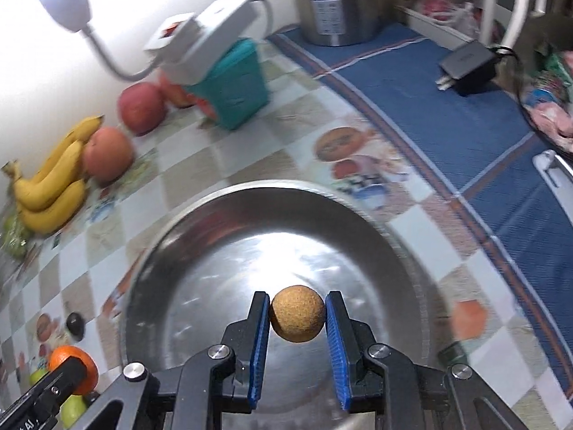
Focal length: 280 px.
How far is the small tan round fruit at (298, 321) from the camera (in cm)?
12.3
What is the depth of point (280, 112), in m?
0.296
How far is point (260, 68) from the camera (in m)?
0.268
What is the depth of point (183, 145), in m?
0.309
